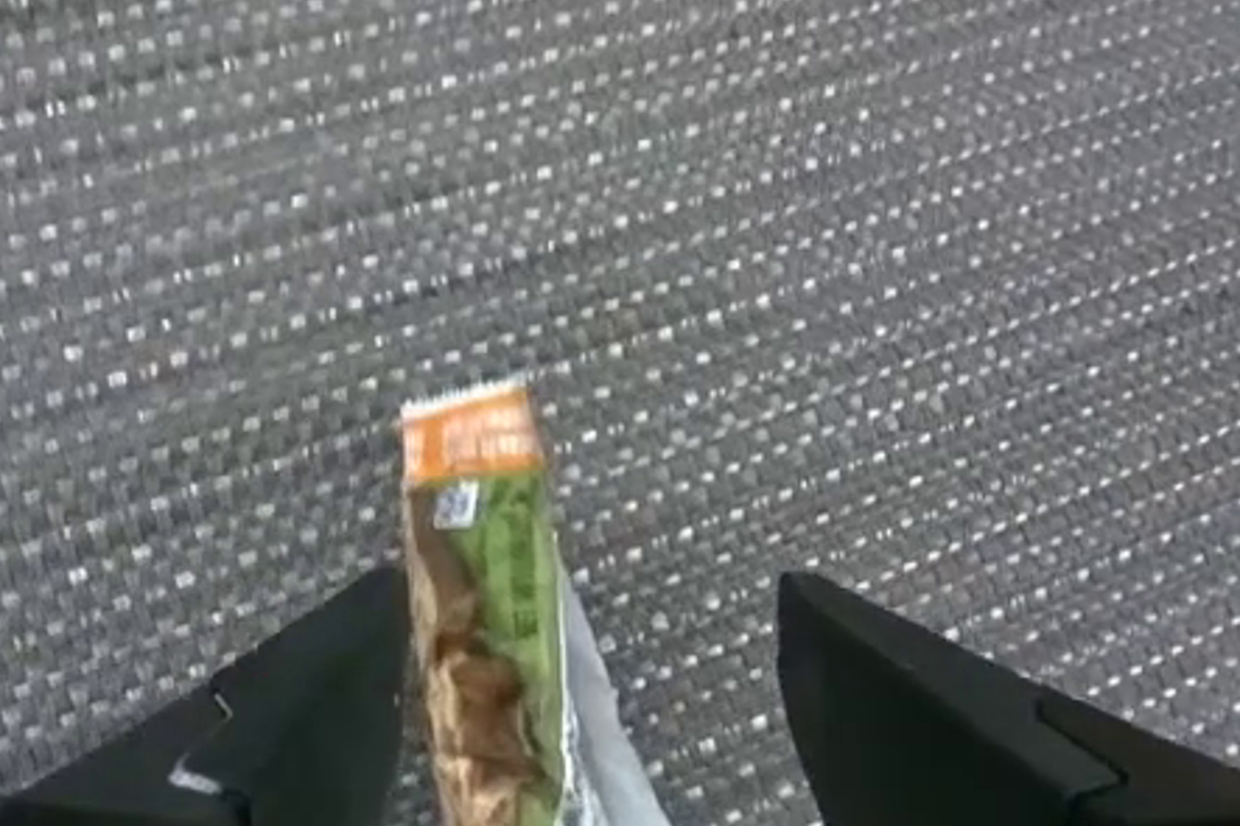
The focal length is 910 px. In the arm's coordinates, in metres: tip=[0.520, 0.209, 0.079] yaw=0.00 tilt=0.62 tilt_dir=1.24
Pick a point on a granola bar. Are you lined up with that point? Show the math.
Granola bar: at (482, 673)
Going straight down, the gripper lands at: (552, 617)
Offset right in the picture ~ -0.009 m
Offset up in the picture ~ -0.007 m
Picture right, in the arm's axes = (cos(yaw), sin(yaw)) = (cos(0.00), sin(0.00)) = (1.000, 0.000)
Picture up, in the arm's axes = (-sin(yaw), cos(yaw)) = (0.000, 1.000)
Move = offset right * picture right + offset up * picture up = -0.009 * (1.000, 0.000) + (-0.007) * (0.000, 1.000) = (-0.009, -0.007) m
Goal = tip + move = (0.520, 0.209) + (-0.009, -0.007) = (0.511, 0.202) m
Length of the move = sqrt((-0.009)**2 + (-0.007)**2) = 0.011 m
Lined up (within 0.02 m)? 0.011 < 0.02, so yes
